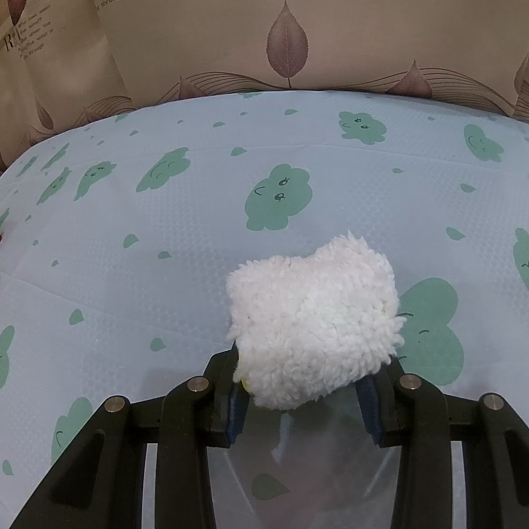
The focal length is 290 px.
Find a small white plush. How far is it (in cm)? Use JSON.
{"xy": [315, 323], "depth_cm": 8.0}
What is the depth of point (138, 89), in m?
0.321
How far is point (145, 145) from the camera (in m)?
0.264
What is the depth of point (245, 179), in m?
0.202
